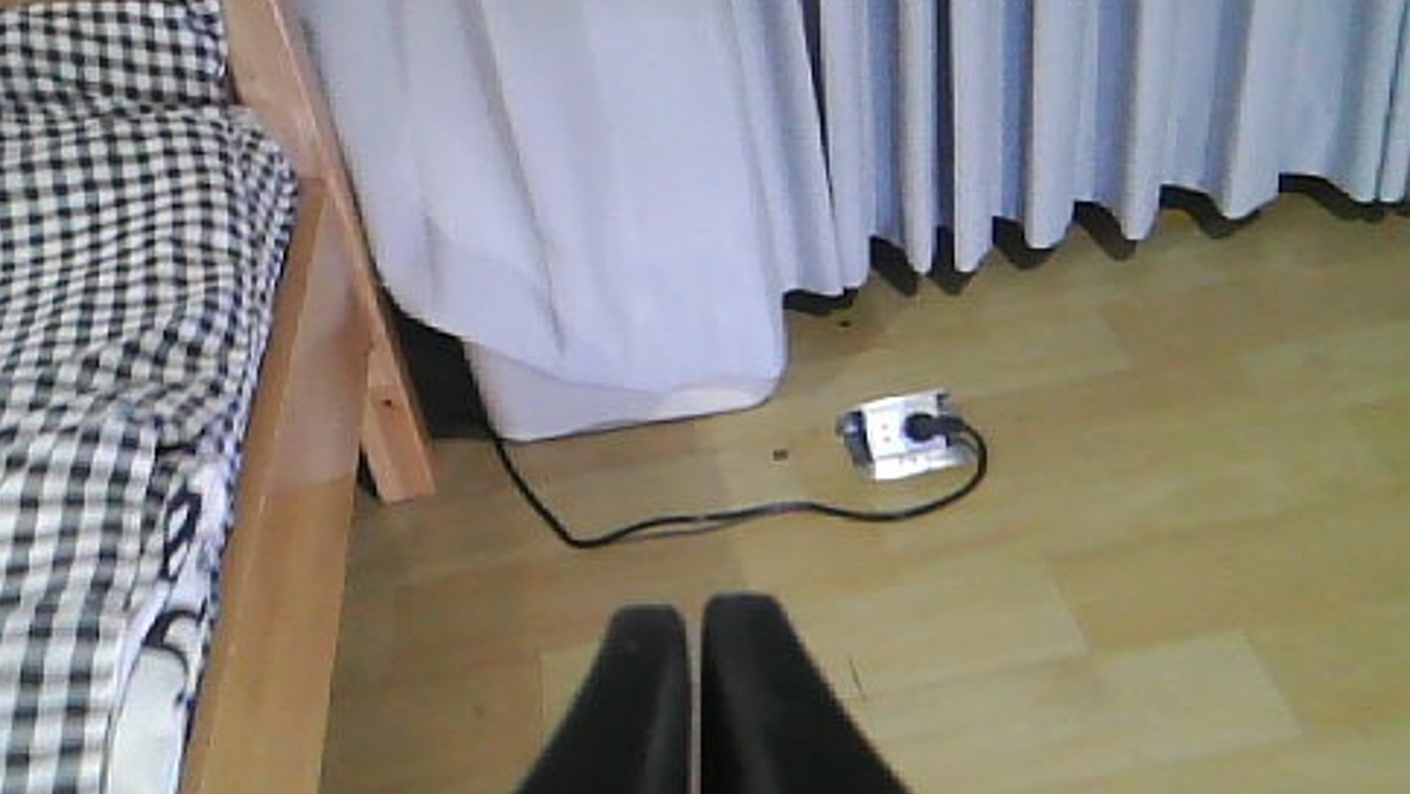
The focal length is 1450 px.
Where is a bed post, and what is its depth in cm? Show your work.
Position in the image: (299, 118)
Endpoints: (246, 104), (316, 81)
Apparent span = √((316 - 246)² + (104 - 81)²) = 74 px
Physical span ≈ 6.6 cm
Distance = focal length · physical span / apparent span = 1450 · 6.6 / 74 = 129.3 cm
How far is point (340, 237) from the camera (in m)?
1.395
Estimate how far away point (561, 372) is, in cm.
152.6
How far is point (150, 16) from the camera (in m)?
1.253
